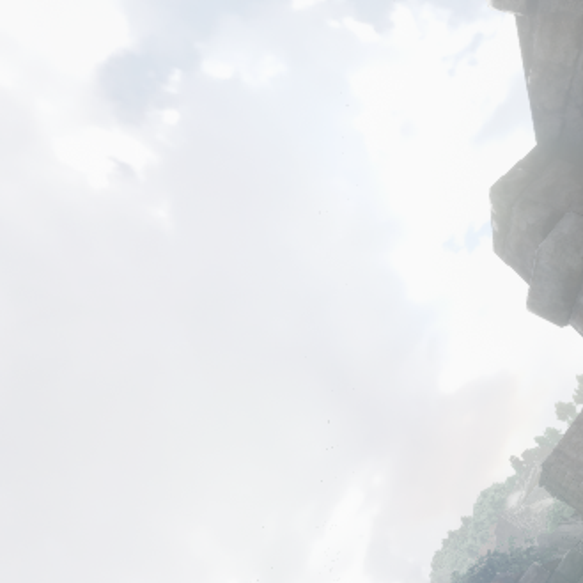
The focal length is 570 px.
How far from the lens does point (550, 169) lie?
5.92m

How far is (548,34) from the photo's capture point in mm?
5373

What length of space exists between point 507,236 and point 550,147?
1043 millimetres

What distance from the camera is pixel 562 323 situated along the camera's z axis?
18.0 feet

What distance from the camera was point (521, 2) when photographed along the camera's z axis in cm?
531

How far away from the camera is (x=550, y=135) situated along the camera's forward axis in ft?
19.6

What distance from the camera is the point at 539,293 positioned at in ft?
18.0

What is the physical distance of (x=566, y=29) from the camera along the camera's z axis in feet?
17.1

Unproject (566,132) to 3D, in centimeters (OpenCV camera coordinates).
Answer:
(281, -155, 582)

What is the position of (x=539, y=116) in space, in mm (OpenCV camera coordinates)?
(2573, -1732, 5944)

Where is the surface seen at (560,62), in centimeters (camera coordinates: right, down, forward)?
(253, -205, 544)

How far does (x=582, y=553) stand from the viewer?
11.2 m

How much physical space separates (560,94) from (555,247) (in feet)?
5.06

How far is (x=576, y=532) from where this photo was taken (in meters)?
50.6
